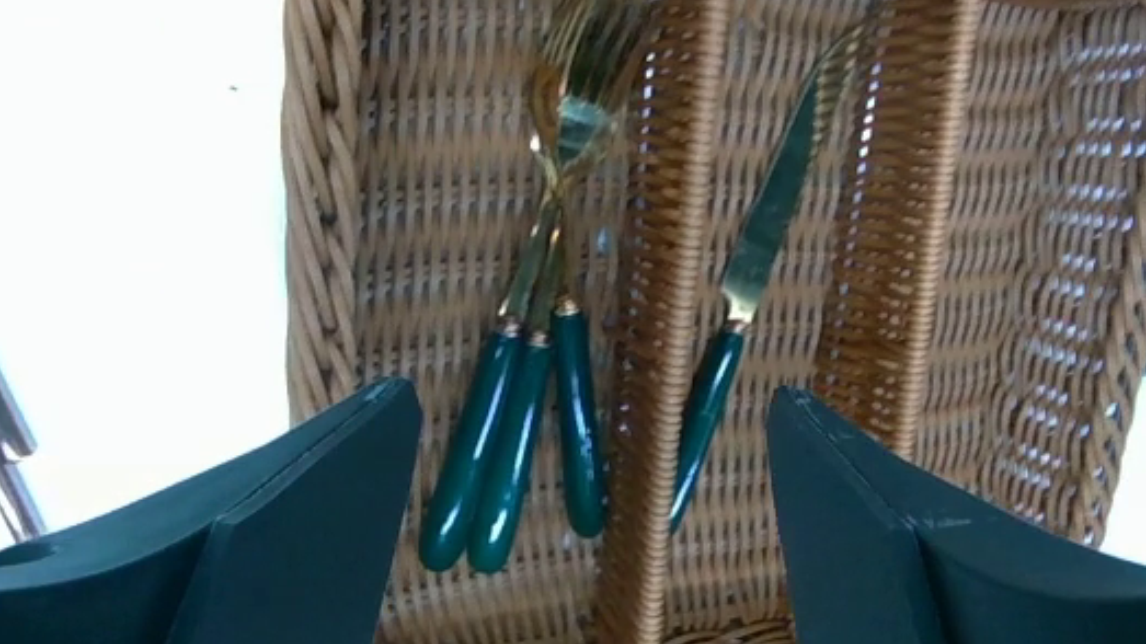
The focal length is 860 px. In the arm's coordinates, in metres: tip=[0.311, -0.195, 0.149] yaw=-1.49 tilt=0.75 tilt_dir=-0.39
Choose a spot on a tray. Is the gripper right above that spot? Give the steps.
Tray: pixel (329, 99)
Where the gripper would land: (439, 270)
Gap right in the image ≈ -0.033 m
Gap up in the image ≈ 0.051 m
Image right, in the arm's axes = (cos(yaw), sin(yaw)) = (cos(-1.49), sin(-1.49)) = (0.081, -0.997)
Image up, in the arm's axes = (-sin(yaw), cos(yaw)) = (0.997, 0.081)
Move = gap right * image right + gap up * image up = -0.033 * (0.081, -0.997) + 0.051 * (0.997, 0.081) = (0.048, 0.037) m
Goal = tip + move = (0.311, -0.195) + (0.048, 0.037) = (0.359, -0.158) m
Distance to move = sqrt(0.048^2 + 0.037^2) = 0.061 m
Lined up (within 0.02 m)? 0.061 >= 0.02, so no
